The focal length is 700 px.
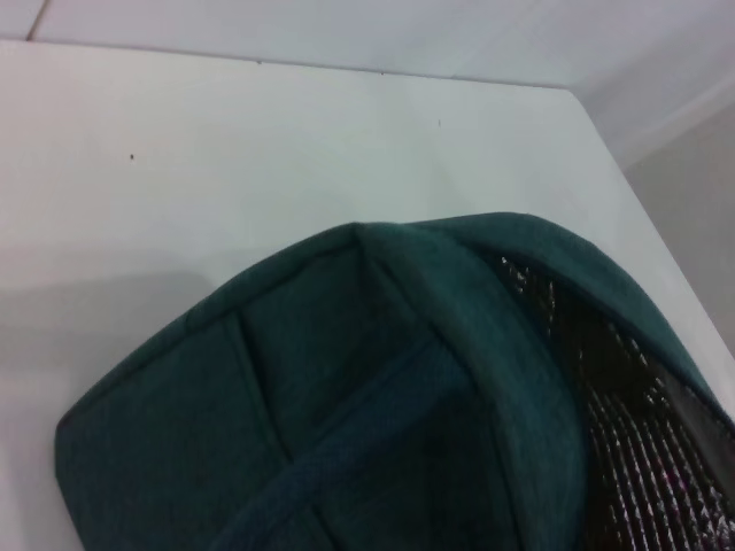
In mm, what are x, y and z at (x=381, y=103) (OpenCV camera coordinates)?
(17, -136, 543)

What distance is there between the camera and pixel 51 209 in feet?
1.039

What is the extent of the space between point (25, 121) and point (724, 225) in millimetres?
1581

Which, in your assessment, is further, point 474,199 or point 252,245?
point 474,199

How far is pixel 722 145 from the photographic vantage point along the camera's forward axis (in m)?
1.536

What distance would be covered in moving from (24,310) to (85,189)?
7.1 cm

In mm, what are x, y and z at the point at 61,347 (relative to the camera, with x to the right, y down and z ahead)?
(-123, 28, 291)

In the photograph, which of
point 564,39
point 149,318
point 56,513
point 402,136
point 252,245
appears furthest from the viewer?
point 564,39

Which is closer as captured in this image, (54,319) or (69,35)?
(54,319)

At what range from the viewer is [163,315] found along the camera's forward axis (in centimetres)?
33.0

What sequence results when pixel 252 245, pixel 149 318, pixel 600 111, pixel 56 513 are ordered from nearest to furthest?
1. pixel 56 513
2. pixel 149 318
3. pixel 252 245
4. pixel 600 111

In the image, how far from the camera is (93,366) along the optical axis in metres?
0.297

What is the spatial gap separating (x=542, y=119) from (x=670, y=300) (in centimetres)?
23.5

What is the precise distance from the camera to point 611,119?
109.3cm

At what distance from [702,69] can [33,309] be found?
105.2cm

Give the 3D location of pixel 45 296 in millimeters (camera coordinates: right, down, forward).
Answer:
(-132, 7, 297)

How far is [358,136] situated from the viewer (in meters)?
0.504

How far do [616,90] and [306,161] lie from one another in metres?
0.639

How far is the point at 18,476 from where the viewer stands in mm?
258

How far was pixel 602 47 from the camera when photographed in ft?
2.465

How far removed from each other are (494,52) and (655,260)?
310 mm

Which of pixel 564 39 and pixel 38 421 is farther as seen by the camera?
pixel 564 39

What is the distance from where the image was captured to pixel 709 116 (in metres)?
1.502
